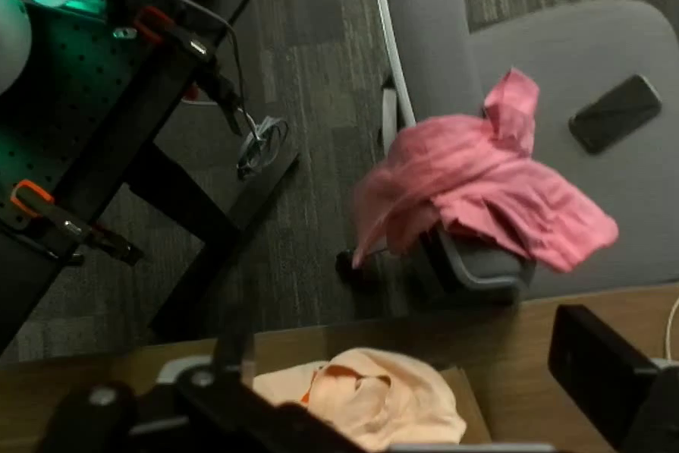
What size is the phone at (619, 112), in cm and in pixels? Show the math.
True size: about 16.1 cm
Endpoints: (577, 140), (654, 89)
Size in the image = sqrt((654 - 577)^2 + (140 - 89)^2) = 92 px
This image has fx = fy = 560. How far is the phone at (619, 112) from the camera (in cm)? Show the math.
Distance = focal length * true size / size in the image = 560 * 16.1 / 92 = 98.0 cm
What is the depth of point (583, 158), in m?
0.975
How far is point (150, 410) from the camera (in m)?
0.112
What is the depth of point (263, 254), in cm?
155.3
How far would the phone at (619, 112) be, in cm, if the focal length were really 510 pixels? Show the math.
Distance = focal length * true size / size in the image = 510 * 16.1 / 92 = 89.2 cm
